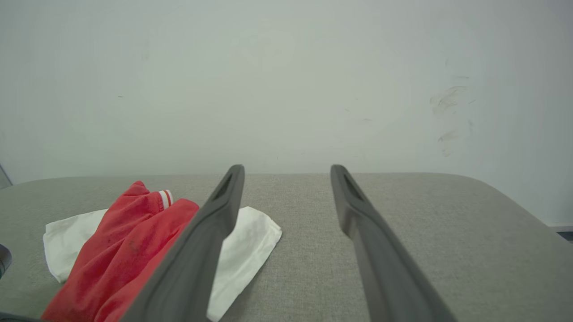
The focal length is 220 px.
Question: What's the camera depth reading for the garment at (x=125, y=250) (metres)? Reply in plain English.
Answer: The camera is separated from the garment at (x=125, y=250) by 0.217 m.

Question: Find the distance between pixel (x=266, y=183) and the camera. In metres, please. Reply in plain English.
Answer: The distance between the lens and pixel (x=266, y=183) is 0.419 m.

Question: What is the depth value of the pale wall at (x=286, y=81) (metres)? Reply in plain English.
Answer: The pale wall at (x=286, y=81) appears at a camera distance of 0.527 m.

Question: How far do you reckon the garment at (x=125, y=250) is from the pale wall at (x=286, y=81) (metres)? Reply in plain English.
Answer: In the real scene, the garment at (x=125, y=250) and the pale wall at (x=286, y=81) are separated by 0.451 m, point to point.

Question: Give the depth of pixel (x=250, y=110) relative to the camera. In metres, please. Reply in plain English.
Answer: The distance from the camera to pixel (x=250, y=110) is 0.564 m.

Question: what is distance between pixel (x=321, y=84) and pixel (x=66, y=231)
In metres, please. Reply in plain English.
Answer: As the crow flies, pixel (x=321, y=84) to pixel (x=66, y=231) is 0.544 m.

